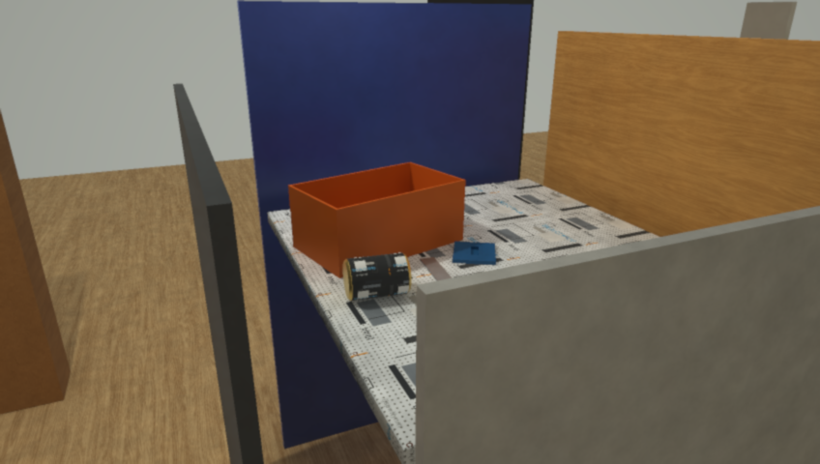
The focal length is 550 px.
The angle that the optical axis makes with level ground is 22°.
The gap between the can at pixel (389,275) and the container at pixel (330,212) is 5 cm.
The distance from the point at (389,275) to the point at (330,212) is 18 cm.
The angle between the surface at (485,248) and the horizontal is 0°.
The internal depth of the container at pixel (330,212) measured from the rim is 13 cm.
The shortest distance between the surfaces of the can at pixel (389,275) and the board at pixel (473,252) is 14 cm.
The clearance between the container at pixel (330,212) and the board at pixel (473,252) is 1 cm.
